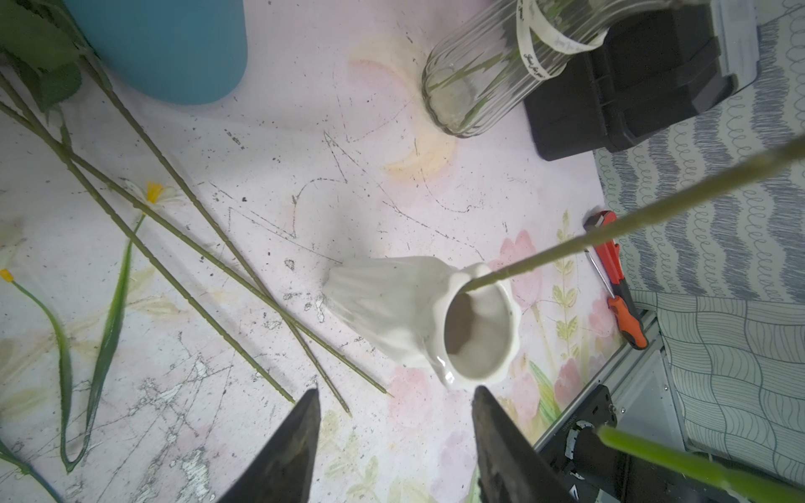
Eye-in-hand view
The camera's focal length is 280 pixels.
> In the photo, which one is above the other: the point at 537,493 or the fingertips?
The fingertips.
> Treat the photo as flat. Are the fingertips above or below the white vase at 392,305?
Below.
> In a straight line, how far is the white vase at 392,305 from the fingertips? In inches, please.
1.9 inches.
